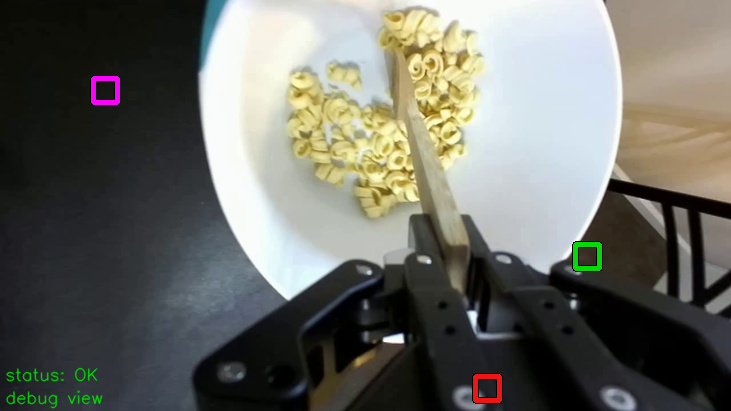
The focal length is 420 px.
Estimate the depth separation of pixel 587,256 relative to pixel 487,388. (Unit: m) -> 1.577
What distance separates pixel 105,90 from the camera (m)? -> 0.357
